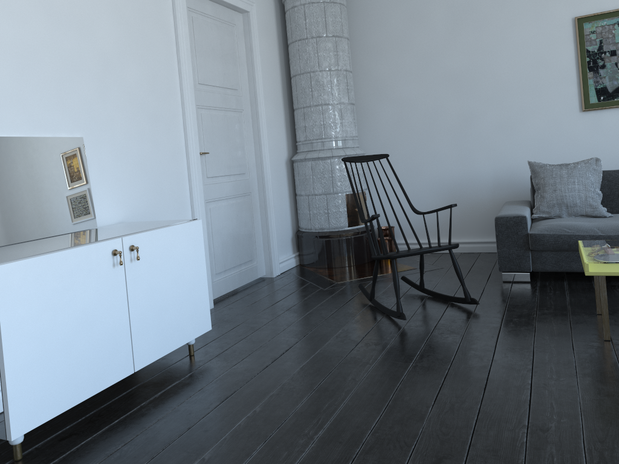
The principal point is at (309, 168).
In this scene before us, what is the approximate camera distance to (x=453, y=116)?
5045 millimetres

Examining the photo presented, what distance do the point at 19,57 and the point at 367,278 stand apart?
2.96 m

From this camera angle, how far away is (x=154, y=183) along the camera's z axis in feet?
11.2

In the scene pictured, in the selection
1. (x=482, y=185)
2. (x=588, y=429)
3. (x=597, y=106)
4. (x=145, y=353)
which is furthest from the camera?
(x=482, y=185)

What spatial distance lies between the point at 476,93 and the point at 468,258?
1.52 meters

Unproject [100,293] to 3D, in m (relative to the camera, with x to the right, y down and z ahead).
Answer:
(-0.88, 0.53, 2.25)

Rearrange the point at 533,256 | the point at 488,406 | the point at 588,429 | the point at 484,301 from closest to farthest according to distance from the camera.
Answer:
the point at 588,429, the point at 488,406, the point at 484,301, the point at 533,256

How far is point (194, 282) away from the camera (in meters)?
2.84

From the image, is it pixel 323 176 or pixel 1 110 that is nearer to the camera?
pixel 1 110

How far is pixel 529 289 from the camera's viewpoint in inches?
141

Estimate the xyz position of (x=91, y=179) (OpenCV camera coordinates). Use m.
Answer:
(-1.21, 0.06, 2.97)

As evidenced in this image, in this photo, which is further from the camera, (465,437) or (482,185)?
(482,185)

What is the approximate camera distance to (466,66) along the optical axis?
497 cm

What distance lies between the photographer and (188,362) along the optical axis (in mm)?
2788

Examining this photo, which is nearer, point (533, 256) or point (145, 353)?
point (145, 353)

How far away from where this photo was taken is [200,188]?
3.82 metres

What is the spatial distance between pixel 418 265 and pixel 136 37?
2.95 meters

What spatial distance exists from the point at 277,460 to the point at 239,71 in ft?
11.1

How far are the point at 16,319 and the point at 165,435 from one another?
705 millimetres

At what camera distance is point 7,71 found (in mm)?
2551

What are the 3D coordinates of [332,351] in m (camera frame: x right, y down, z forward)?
(0.12, 0.95, 2.77)

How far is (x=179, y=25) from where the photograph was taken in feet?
12.3

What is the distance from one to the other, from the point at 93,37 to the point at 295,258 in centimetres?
286
